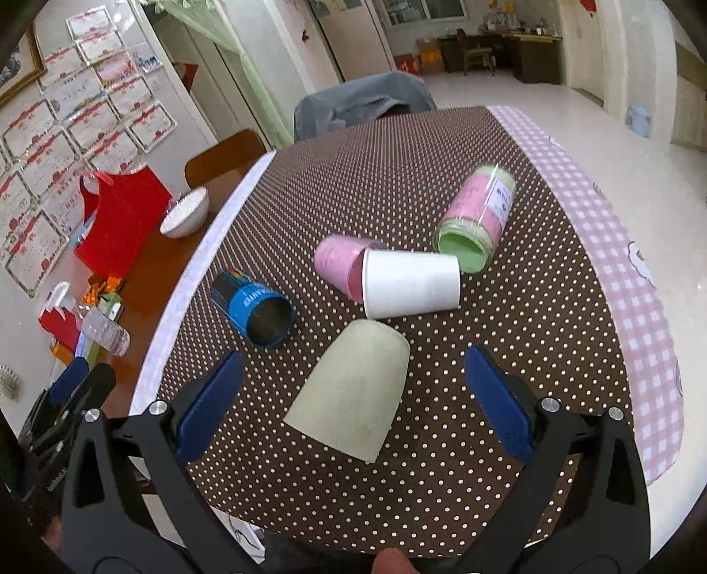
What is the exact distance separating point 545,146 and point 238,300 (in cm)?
56.6

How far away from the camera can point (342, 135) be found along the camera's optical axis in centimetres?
65.5

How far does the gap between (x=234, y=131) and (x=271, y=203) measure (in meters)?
2.080

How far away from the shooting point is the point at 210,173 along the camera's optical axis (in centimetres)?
96.3

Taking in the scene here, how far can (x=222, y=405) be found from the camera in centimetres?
8.4

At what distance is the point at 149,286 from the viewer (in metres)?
0.537

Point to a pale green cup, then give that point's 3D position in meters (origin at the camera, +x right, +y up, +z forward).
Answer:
(354, 389), at (0.000, -0.083, 0.182)

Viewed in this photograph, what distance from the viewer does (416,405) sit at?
0.218 meters

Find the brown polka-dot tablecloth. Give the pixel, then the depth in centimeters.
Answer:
(442, 146), 46.9 centimeters

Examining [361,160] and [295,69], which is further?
[295,69]

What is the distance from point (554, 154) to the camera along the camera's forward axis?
35.9cm

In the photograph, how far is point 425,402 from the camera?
0.714 feet

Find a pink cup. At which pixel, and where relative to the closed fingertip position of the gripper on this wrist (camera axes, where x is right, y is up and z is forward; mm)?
(338,261), offset (-18, 49, 151)

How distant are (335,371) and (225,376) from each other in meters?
0.114

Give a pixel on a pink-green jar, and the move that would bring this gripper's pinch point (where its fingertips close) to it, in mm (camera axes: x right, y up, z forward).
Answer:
(480, 217), offset (122, 92, 116)

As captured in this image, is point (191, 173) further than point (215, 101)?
No

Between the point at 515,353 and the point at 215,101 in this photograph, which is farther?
the point at 215,101

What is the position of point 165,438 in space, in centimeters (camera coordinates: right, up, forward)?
(-5.2, -4.5, 5.1)

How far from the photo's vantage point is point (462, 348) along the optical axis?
0.778ft

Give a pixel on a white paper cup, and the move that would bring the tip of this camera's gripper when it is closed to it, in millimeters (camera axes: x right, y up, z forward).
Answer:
[411,283], offset (49, 27, 109)

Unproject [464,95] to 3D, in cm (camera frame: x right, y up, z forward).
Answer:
(123.7, 200.8, 243.2)

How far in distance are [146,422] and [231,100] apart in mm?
2540
